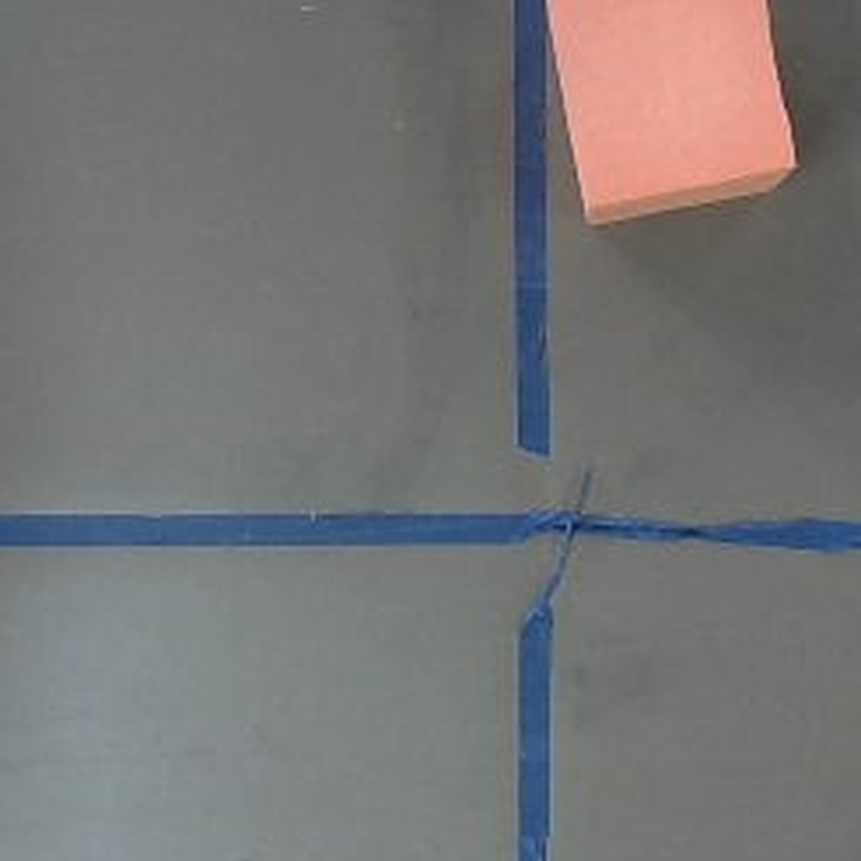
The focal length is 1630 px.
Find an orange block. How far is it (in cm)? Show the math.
Position in the image: (663, 50)
Opposite edges: (563, 103), (773, 63)
Apparent size = sqrt((773 - 563)^2 + (103 - 63)^2) = 214 px
Real size: about 5.9 cm
Depth = focal length * real size / apparent size = 1630 * 5.9 / 214 = 44.9 cm
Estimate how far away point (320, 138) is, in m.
0.50
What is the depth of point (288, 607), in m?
0.52
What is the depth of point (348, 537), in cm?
51.4
